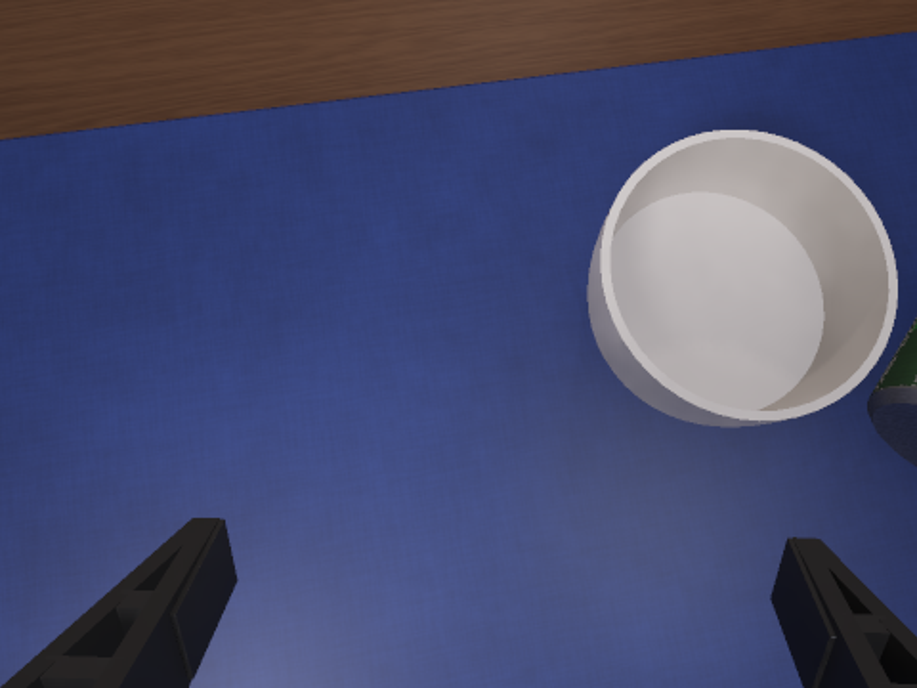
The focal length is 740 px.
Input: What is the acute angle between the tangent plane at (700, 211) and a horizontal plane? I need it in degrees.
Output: around 0 degrees
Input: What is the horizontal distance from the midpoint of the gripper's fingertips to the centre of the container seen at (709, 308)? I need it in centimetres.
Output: around 13.9 centimeters
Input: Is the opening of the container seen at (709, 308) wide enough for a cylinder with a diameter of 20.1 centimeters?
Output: no
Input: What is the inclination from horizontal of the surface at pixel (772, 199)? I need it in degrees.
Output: around 82 degrees
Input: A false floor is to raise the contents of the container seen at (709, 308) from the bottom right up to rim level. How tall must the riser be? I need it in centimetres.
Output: around 4.4 centimeters
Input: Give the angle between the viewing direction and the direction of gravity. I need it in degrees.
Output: around 12 degrees
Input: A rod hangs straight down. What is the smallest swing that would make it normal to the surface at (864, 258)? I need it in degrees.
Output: around 89 degrees
